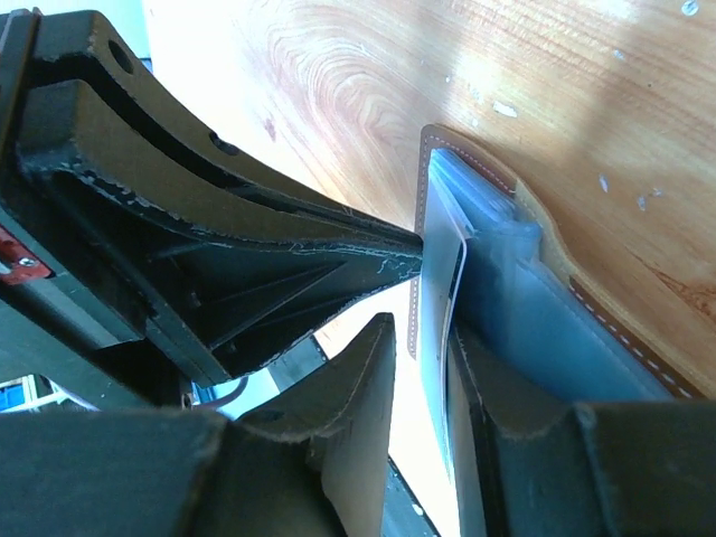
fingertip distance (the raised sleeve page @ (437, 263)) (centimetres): 2.2
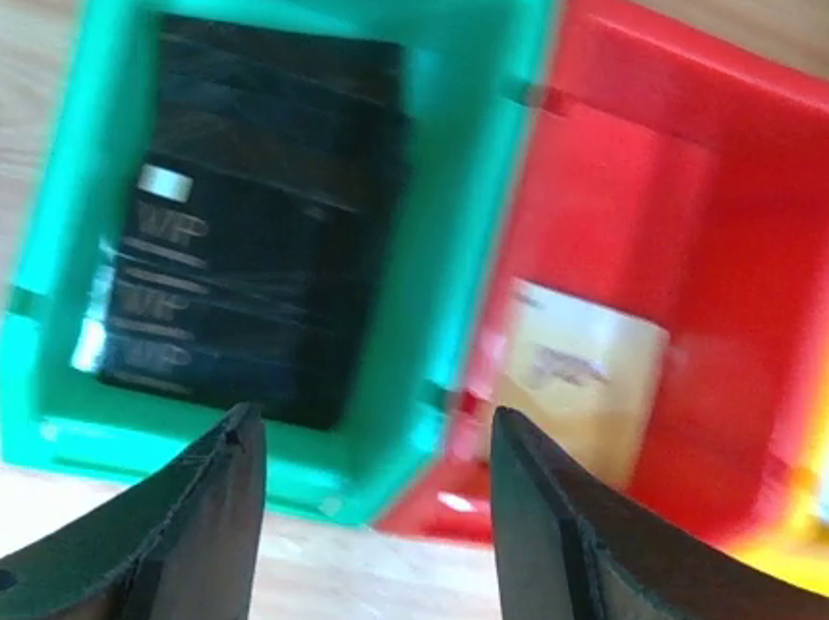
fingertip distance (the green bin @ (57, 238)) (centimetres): 10.9
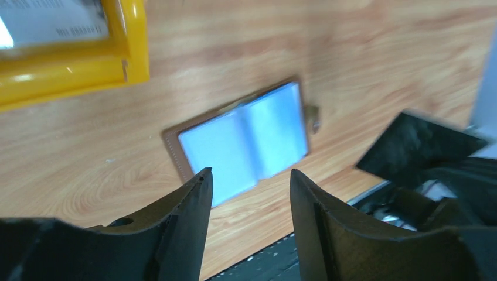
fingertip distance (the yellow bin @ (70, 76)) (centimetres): 12.0
